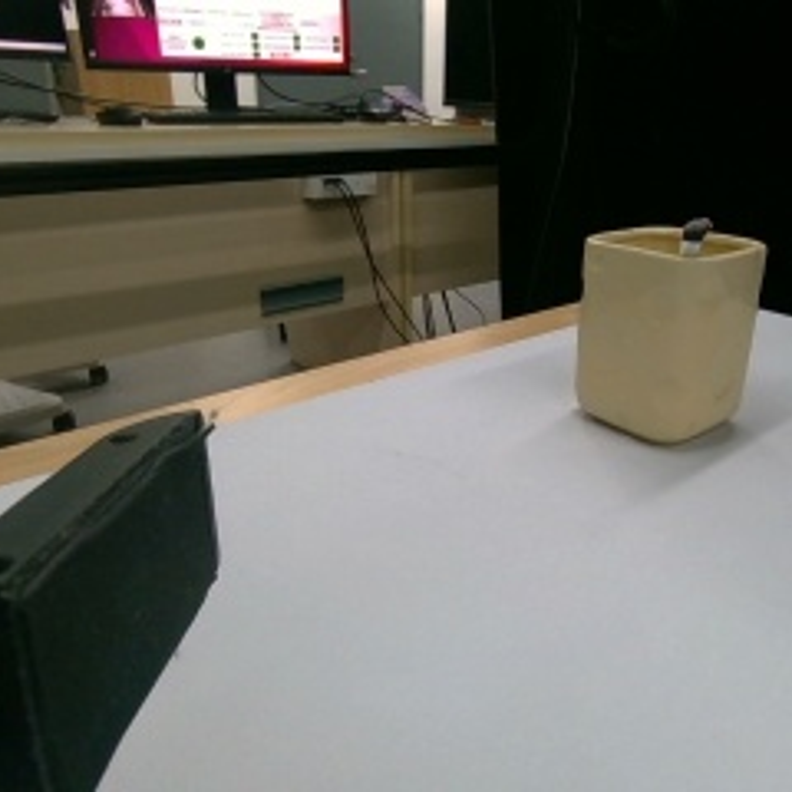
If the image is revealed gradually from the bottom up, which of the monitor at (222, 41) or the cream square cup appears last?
the monitor
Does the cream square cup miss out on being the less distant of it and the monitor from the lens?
no
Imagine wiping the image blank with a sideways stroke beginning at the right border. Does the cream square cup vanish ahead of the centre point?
yes
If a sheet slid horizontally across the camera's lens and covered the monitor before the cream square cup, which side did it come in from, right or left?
left
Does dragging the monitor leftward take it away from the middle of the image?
yes
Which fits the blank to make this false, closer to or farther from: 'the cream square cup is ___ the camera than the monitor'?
farther from
